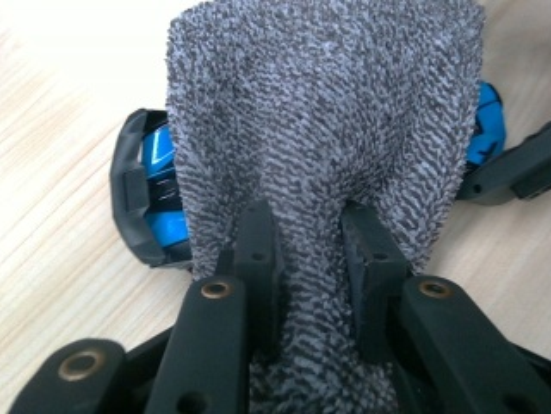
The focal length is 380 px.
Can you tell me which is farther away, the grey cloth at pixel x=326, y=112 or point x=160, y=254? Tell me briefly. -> Point x=160, y=254, by depth.
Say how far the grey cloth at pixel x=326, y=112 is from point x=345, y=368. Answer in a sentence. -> They're about 2.4 in apart.
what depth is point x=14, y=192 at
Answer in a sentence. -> That's 7.6 in.
